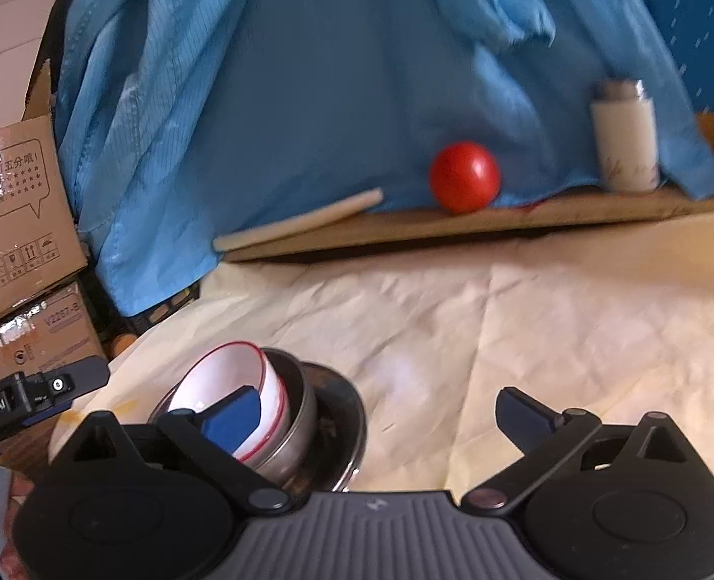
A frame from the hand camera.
**Question:** What distance is the spot at (301,439) from the camera at (cm)?
**Answer:** 19.1 cm

**Question:** What distance is the spot at (80,238) from the camera at (cm)?
**Answer:** 34.2 cm

**Question:** What distance is the spot at (564,252) from the camera at (cm)?
**Answer:** 33.1 cm

**Question:** What distance is the spot at (393,257) from the camera at (cm)?
**Answer:** 43.0 cm

**Question:** What distance is the spot at (273,249) from the camera at (cm)?
**Answer:** 46.8 cm

**Question:** What distance is the spot at (226,468) from the camera at (cm)?
**Answer:** 6.4 cm

